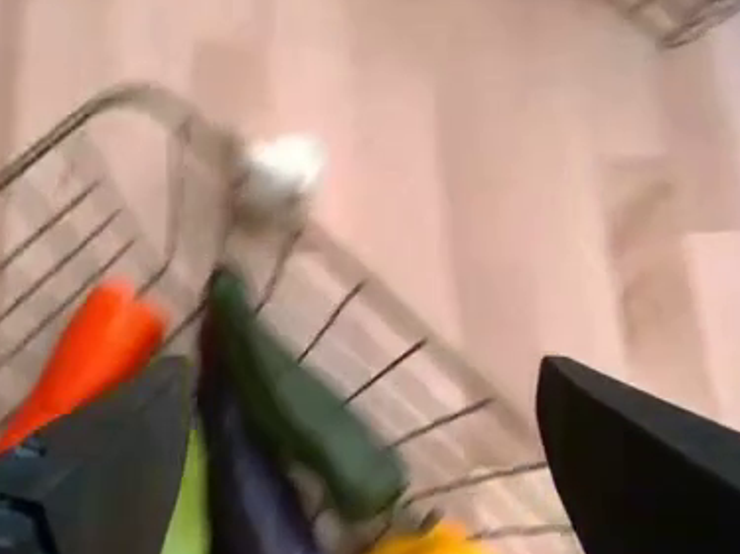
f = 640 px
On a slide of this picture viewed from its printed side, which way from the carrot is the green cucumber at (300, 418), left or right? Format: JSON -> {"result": "right"}
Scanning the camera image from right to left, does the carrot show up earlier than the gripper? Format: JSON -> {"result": "no"}
